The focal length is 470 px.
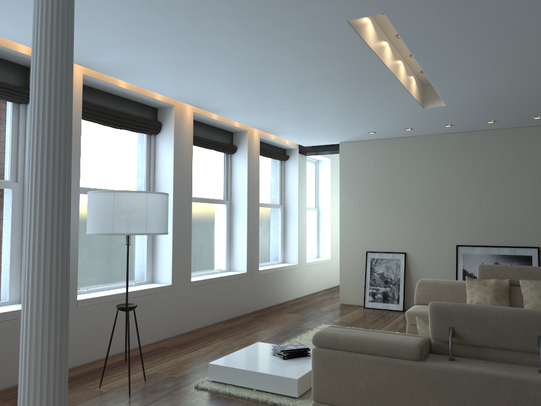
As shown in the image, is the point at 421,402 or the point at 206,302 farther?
the point at 206,302

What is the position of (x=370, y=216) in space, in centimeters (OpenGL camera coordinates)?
(180, -24, -840)

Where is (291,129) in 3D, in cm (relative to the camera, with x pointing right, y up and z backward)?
(34, 119, -762)

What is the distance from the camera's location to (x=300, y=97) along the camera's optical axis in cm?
567

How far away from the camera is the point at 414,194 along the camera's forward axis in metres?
8.05

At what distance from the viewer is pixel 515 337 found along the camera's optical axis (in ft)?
9.38

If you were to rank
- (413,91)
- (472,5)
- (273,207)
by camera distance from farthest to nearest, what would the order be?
(273,207) → (413,91) → (472,5)

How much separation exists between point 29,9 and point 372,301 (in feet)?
21.9

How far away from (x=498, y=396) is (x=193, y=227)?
497 centimetres

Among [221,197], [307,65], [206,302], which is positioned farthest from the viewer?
[221,197]

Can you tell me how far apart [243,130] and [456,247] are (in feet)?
13.1

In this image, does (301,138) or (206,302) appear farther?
(301,138)

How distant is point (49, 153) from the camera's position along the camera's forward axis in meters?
1.84

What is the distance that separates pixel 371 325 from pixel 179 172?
3.50m

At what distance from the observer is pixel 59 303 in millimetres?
1842

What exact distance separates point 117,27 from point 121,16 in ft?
0.68

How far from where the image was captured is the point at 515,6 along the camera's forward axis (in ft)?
10.8

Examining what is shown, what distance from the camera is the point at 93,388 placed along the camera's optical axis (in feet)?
13.5

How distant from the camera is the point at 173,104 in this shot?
240 inches

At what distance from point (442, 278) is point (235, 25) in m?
5.81

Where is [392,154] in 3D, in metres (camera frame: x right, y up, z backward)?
(2.16, 0.85, -8.26)

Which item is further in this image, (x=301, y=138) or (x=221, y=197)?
(x=301, y=138)

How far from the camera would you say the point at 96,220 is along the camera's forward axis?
3884 mm
